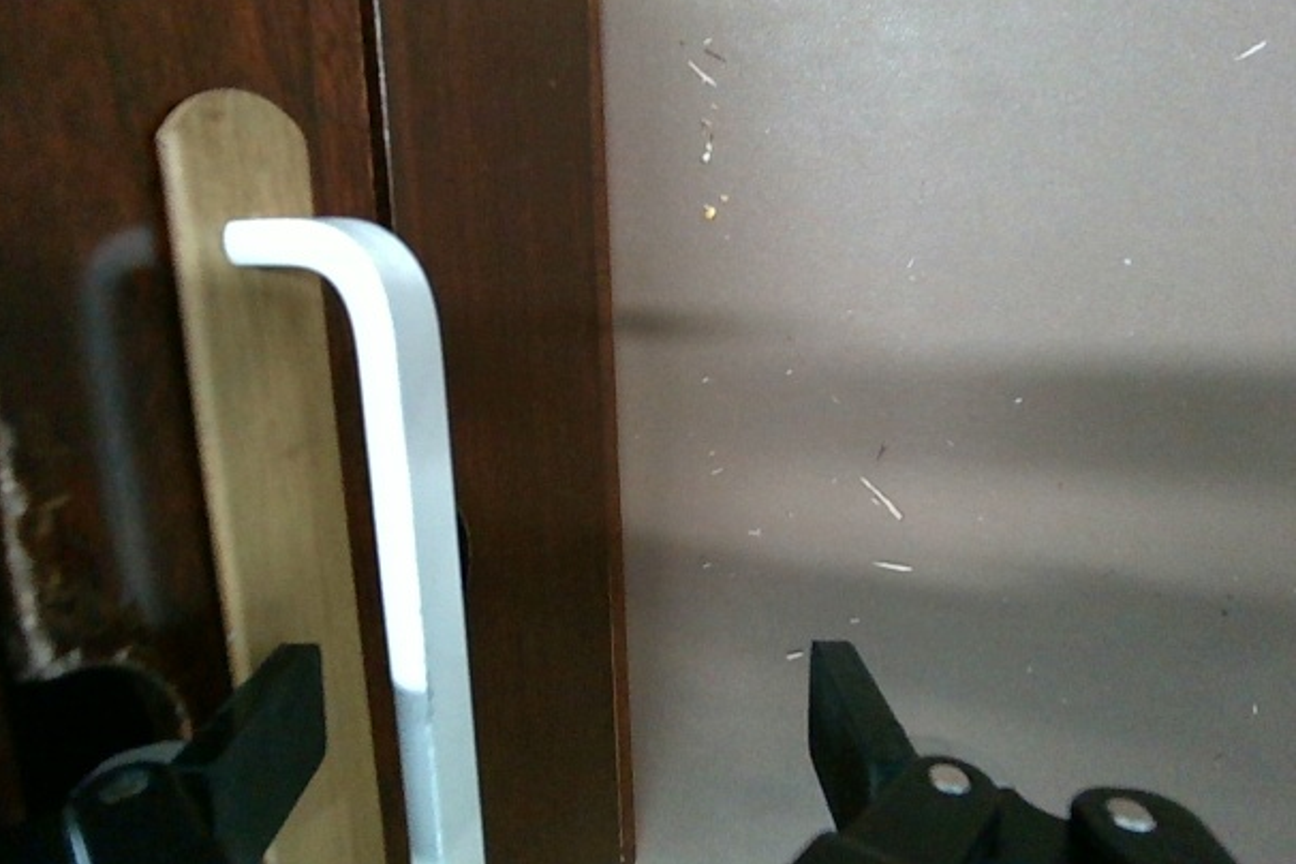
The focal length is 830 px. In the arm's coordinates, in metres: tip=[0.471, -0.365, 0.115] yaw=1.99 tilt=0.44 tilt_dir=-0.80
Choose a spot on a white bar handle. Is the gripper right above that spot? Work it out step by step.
White bar handle: at (411, 482)
Where the gripper would land: (566, 675)
Gap right in the picture ≈ -0.007 m
Gap up in the picture ≈ 0.053 m
Picture right, in the arm's axes = (cos(yaw), sin(yaw)) = (cos(1.99), sin(1.99)) = (-0.407, 0.913)
Picture up, in the arm's axes = (-sin(yaw), cos(yaw)) = (-0.913, -0.407)
Move = gap right × picture right + gap up × picture up = -0.007 × (-0.407, 0.913) + 0.053 × (-0.913, -0.407) = (-0.046, -0.028) m
Goal = tip + move = (0.471, -0.365) + (-0.046, -0.028) = (0.425, -0.393) m
Distance to move = √((-0.046)² + (-0.028)²) = 0.054 m
Lined up (within 0.02 m)? 0.054 ≥ 0.02, so no
